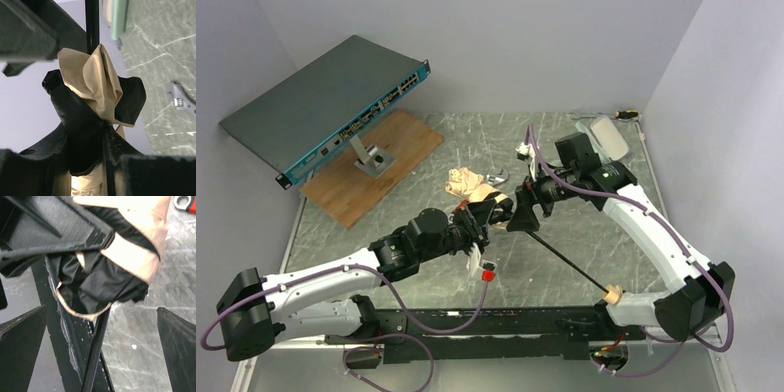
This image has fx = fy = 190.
Are my finger tips less than 3 cm off from the fabric at (129,236)? (yes/no) Answer: No
